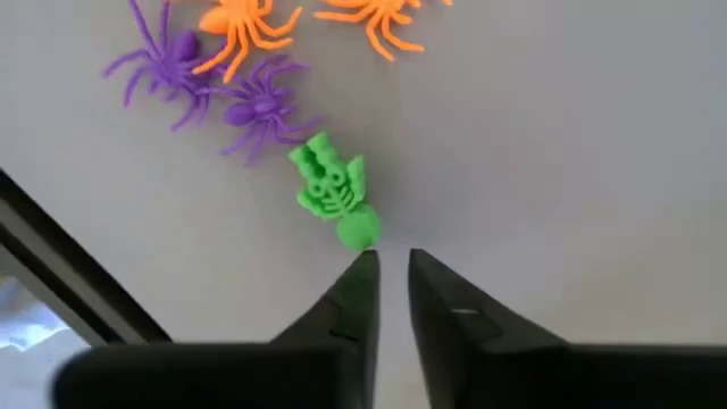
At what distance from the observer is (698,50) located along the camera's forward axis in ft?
0.335

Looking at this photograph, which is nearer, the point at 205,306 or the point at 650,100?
the point at 650,100

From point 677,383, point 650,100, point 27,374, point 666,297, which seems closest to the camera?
point 677,383

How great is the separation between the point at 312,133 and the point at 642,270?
12.0 cm

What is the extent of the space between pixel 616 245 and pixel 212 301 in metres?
0.143

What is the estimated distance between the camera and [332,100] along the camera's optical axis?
0.111 metres

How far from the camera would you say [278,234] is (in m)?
0.127

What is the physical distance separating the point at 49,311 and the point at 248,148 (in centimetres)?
10.6

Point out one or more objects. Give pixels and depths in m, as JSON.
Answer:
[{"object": "green skeleton trinket", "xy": [331, 192], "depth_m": 0.112}]

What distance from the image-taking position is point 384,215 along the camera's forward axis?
0.401 ft

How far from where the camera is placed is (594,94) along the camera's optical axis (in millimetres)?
107

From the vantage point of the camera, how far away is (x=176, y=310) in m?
0.139

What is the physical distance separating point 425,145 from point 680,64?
0.075 m

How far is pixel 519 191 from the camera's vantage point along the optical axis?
0.118 metres

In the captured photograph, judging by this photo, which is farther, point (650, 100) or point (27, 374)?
point (27, 374)

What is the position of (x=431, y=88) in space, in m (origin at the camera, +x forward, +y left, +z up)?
(0.108, -0.020, 0.034)

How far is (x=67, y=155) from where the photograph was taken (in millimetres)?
120

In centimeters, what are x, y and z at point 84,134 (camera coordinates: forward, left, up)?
(11.8, 9.0, 2.2)
